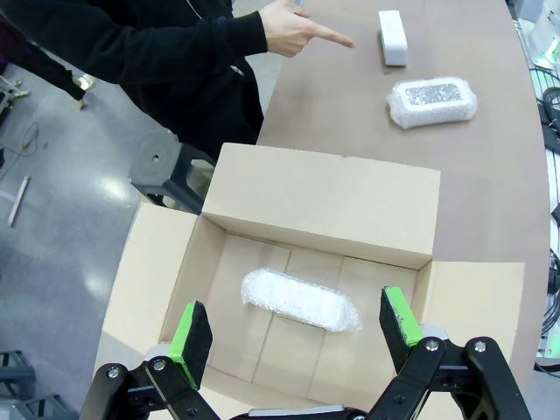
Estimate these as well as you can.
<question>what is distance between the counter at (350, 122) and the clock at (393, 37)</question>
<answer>Best guess: 20.9 centimeters.</answer>
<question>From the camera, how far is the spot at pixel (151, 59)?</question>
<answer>I'd say 42.8 centimeters.</answer>
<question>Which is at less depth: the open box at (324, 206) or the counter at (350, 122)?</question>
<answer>The open box is closer.</answer>
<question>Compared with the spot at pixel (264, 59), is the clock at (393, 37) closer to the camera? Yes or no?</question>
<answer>Yes</answer>
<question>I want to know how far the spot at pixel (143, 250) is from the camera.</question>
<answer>That's 48.8 centimeters.</answer>
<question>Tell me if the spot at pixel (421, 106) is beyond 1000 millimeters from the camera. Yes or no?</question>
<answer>No</answer>
